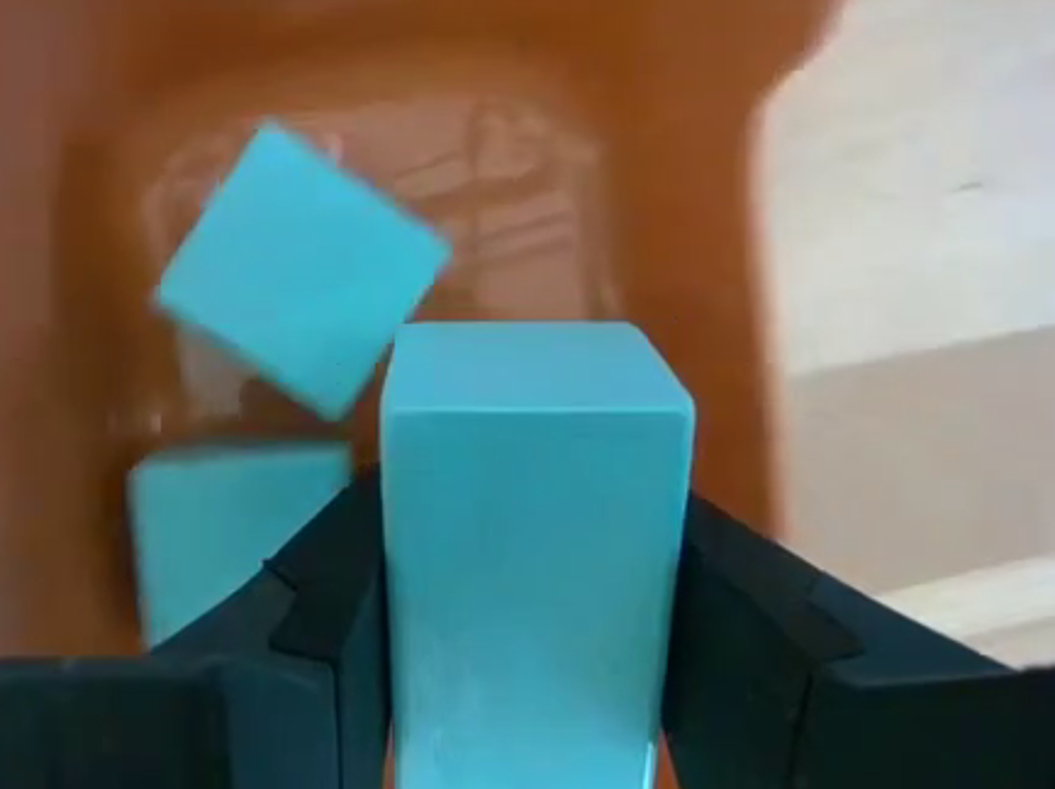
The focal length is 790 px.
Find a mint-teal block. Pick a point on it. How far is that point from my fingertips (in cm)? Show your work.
Where the fingertips would meet: at (513, 517), depth: about 11.0 cm
Mint-teal block: at (529, 507), depth: about 7.7 cm
Forward = object depth - fingertip depth = 7.7 - 11.0 = -3.3 cm
Right of the fingertips: about -0.1 cm
Down from the fingertips: about -0.7 cm
Distance = sqrt(forward^2 + right^2 + down^2) = sqrt((-3.3)^2 + (-0.1)^2 + (-0.7)^2) = 3.4 cm
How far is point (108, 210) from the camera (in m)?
0.137
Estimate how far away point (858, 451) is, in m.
0.160
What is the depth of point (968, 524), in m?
0.165
